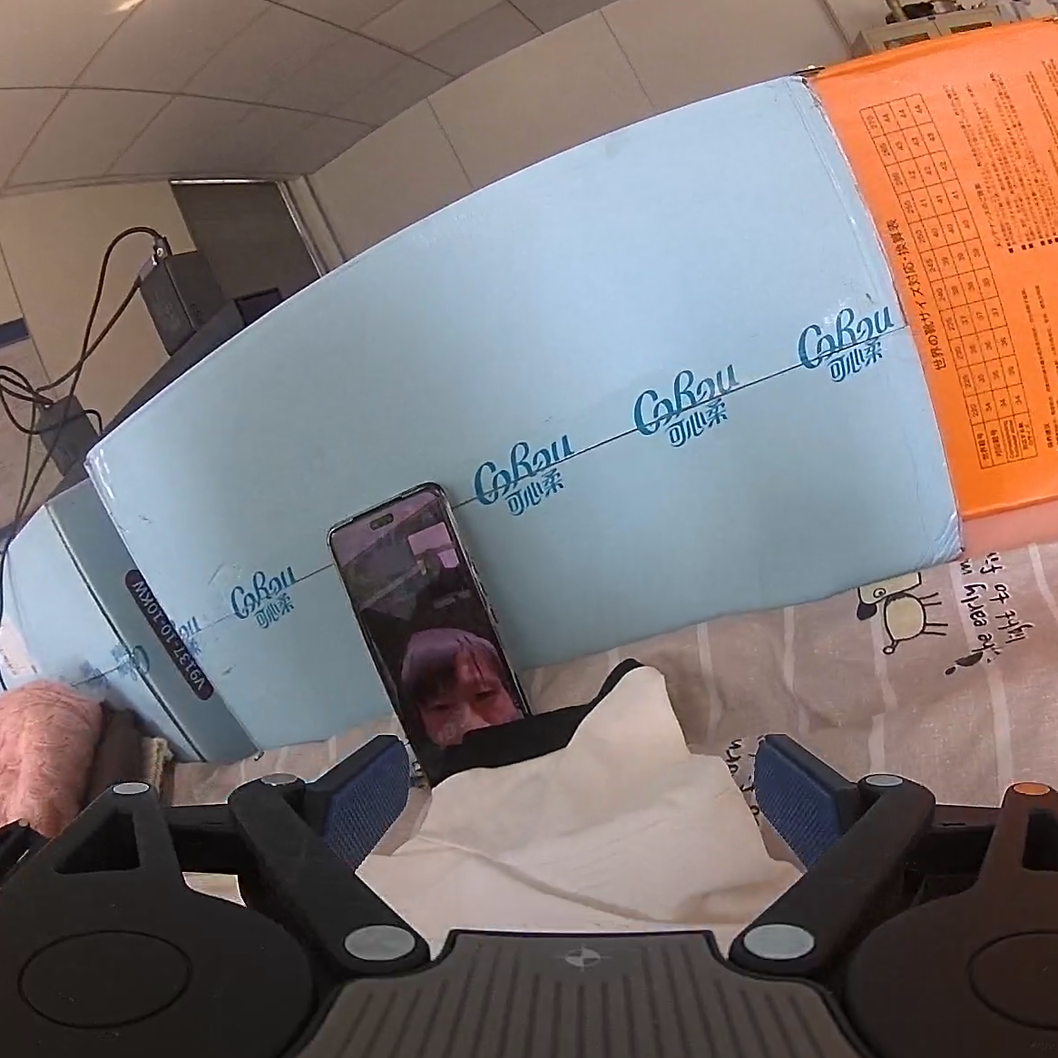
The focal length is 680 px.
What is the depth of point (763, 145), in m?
0.261
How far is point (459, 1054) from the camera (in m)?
0.041
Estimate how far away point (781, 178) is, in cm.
26.7
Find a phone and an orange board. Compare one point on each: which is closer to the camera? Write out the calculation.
Phone: at (426, 621), depth ≈ 33.0 cm
Orange board: at (995, 153), depth ≈ 26.1 cm
Compare the depths: 26.1 < 33.0
Closer to the camera: orange board
